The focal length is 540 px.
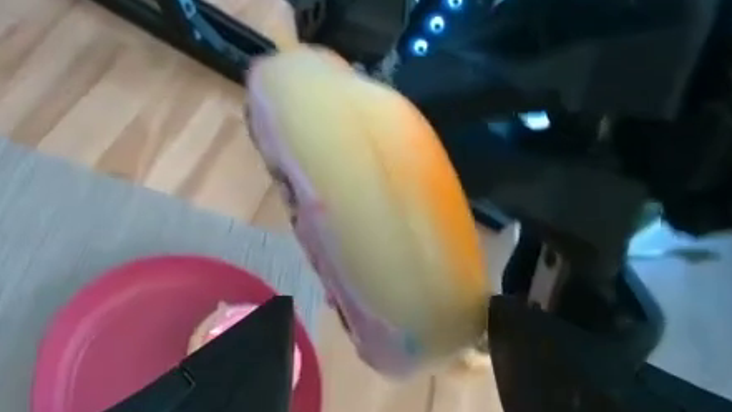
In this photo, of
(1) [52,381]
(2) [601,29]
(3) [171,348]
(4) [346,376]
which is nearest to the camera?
(2) [601,29]

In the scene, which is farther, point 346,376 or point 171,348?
point 346,376

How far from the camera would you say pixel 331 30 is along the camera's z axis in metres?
0.514

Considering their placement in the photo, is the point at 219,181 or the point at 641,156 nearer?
the point at 641,156

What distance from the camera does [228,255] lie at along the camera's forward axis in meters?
0.466

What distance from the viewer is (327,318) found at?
0.478 m

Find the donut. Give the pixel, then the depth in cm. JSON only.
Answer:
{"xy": [364, 186], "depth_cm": 10.3}

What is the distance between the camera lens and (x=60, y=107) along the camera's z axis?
469 mm

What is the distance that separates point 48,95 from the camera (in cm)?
47.0

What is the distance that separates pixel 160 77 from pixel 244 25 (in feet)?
0.413

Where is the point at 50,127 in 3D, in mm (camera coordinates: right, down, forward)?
(-268, -67, 454)

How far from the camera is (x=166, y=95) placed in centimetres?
53.5

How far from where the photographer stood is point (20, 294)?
1.208 ft

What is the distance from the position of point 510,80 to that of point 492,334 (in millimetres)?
58

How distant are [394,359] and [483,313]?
0.021 metres

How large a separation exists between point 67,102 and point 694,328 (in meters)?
2.555

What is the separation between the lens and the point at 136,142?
0.488 m

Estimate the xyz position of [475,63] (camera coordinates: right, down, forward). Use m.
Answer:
(0.025, -0.033, 0.128)
